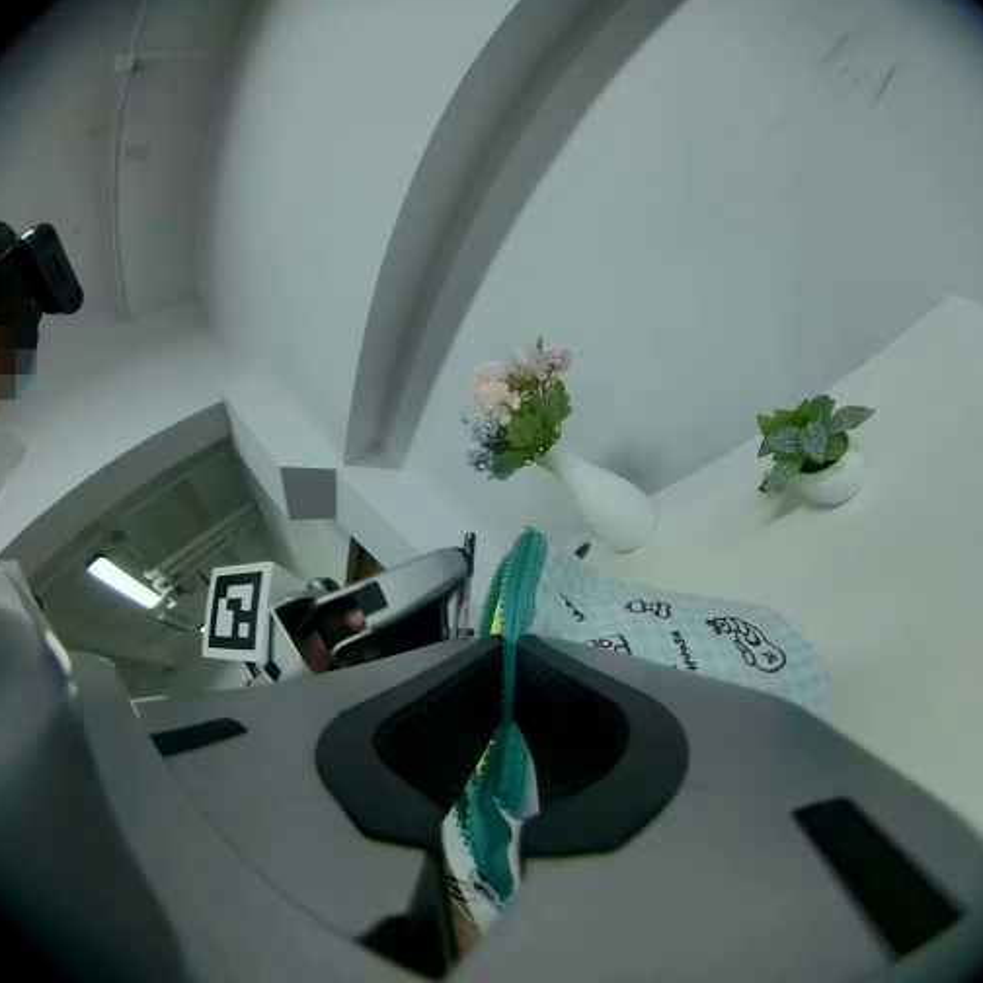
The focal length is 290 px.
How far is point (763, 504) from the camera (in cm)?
25.3
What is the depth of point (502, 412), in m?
0.35
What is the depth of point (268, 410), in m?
0.91
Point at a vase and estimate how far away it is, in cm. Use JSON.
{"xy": [619, 513], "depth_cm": 41.3}
